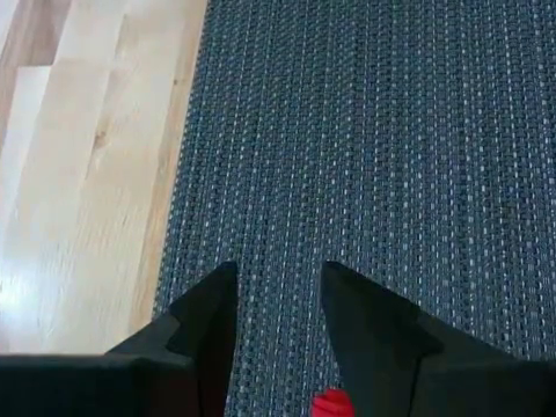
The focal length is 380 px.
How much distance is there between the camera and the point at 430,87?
21.3cm

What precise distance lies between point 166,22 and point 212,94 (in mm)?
69

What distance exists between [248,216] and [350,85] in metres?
0.095

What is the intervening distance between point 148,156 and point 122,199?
0.030 metres

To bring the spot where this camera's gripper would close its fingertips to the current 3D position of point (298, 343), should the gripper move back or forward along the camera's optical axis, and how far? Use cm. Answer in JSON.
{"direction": "forward", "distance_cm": 7.3}

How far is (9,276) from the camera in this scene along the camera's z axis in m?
0.208

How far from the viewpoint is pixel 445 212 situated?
193mm

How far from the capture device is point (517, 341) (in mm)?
174

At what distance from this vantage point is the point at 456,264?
0.186 m

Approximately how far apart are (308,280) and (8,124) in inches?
8.81

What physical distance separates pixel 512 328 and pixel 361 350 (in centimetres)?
13.3

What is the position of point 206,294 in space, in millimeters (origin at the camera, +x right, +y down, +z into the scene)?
(-15, 19, 79)

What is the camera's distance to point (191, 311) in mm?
71

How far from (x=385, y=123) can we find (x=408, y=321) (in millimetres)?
158

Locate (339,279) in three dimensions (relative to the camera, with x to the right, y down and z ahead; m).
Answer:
(0.015, 0.017, 0.092)

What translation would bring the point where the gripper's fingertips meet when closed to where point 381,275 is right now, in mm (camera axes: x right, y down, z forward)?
(50, 13, 78)

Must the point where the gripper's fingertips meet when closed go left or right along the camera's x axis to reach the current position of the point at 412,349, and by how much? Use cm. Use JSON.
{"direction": "right", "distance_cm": 2.1}

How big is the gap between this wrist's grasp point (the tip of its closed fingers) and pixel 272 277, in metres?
0.084

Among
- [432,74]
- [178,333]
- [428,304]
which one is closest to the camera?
[178,333]

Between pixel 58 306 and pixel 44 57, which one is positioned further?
pixel 44 57

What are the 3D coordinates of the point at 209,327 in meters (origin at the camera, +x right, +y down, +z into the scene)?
(-0.012, 0.021, 0.065)

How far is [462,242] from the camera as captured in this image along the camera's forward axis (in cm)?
18.9

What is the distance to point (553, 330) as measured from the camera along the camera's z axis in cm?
17.4

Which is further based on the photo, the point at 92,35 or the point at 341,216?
the point at 92,35

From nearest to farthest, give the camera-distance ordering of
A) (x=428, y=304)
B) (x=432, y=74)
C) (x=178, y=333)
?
1. (x=178, y=333)
2. (x=428, y=304)
3. (x=432, y=74)

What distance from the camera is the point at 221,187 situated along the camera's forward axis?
0.210 meters
